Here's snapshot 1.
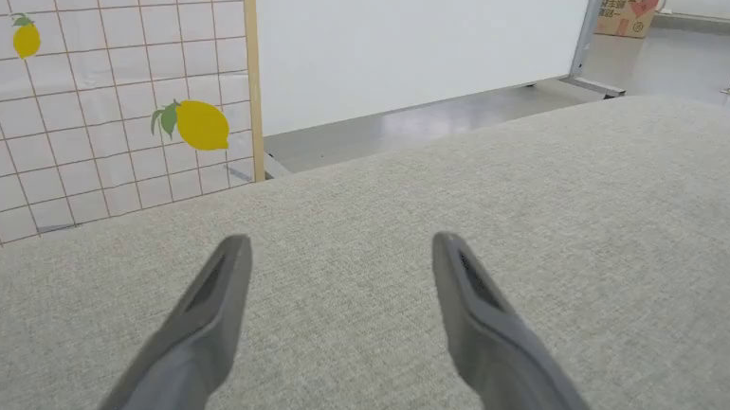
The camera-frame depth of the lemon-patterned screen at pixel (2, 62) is 20.3 inches.
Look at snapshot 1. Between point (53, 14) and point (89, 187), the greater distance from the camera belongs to point (89, 187).
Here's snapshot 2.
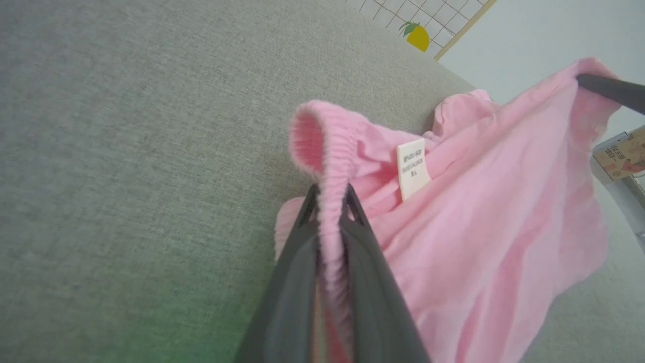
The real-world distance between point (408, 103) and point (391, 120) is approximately 1.5 inches.
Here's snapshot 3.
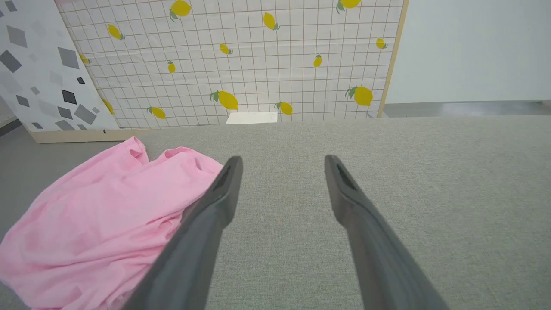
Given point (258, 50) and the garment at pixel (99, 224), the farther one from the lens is point (258, 50).
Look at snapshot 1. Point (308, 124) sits 40.7 inches from the camera.
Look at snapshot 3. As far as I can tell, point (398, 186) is 10.6 inches from the camera.
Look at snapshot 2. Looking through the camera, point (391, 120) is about 7.6 inches away.
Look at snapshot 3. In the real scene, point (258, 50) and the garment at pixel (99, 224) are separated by 29.9 inches, point to point.
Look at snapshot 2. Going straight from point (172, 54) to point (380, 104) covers 5.7 inches.
